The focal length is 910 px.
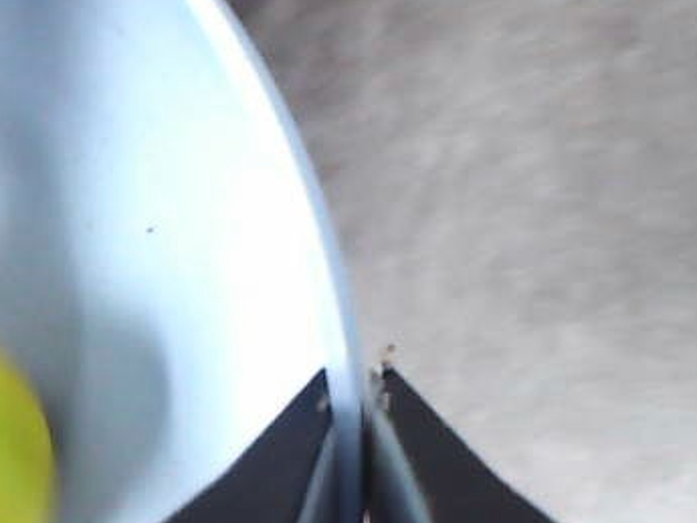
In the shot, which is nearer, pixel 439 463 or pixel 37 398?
pixel 439 463

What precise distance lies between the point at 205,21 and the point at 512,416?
19.4cm

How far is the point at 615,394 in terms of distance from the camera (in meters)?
0.265

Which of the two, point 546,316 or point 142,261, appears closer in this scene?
point 142,261

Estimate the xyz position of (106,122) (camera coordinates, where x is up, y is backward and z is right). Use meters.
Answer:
(0.024, -0.159, -0.042)

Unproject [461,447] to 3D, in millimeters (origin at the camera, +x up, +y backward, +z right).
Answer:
(-21, -105, 13)

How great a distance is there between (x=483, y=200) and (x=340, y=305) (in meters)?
0.182

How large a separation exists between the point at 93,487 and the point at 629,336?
15.8 cm

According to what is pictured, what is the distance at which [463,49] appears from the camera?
11.54 inches

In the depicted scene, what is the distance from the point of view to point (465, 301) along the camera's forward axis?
0.949 feet

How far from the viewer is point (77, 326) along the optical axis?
173 mm

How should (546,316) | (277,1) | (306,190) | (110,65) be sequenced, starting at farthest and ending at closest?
(277,1) > (546,316) > (110,65) > (306,190)

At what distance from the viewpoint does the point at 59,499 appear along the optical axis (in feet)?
0.585

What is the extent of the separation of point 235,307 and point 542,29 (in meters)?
0.171

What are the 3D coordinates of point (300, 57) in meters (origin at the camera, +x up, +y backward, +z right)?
(0.074, -0.326, -0.018)

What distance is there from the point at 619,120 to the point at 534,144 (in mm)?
26

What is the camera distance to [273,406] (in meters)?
0.146

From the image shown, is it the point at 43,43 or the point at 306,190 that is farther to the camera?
the point at 43,43

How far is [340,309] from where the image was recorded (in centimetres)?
11.2

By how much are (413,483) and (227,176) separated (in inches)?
2.62

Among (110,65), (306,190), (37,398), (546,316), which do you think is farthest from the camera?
(546,316)

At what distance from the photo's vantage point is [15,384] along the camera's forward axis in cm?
17.5

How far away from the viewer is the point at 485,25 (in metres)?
0.289
